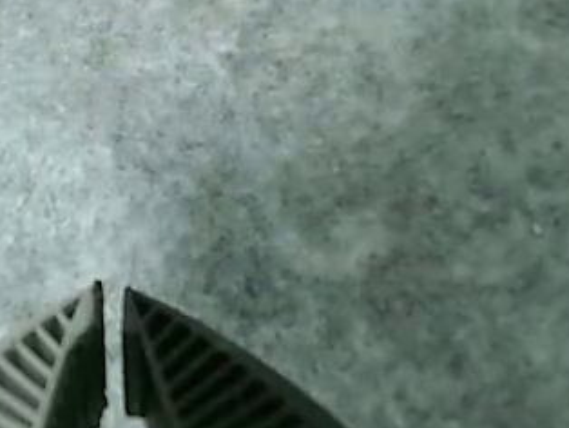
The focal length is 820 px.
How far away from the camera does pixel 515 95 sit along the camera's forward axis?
12.3 centimetres

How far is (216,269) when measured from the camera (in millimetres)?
132

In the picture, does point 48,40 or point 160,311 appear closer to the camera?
point 160,311

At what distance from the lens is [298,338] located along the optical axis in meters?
0.13

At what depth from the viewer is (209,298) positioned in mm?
132

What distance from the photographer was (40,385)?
0.10 metres

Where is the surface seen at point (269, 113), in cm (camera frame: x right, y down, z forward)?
(-0.2, -1.6, 13.1)

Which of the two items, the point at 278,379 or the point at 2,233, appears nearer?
the point at 278,379

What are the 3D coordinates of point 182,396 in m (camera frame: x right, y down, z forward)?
(-0.012, 0.021, 0.098)

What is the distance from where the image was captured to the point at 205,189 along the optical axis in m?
0.13

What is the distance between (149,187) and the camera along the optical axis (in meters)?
0.14

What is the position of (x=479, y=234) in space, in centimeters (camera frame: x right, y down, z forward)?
(2.7, 0.3, 12.3)

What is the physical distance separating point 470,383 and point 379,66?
4.7cm

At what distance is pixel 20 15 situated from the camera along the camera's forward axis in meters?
0.14

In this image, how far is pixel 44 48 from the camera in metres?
0.14

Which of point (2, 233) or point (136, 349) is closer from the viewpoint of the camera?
point (136, 349)

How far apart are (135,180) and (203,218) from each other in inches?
0.55

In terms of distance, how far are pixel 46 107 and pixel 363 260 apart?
6.1cm

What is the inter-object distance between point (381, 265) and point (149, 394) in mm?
41
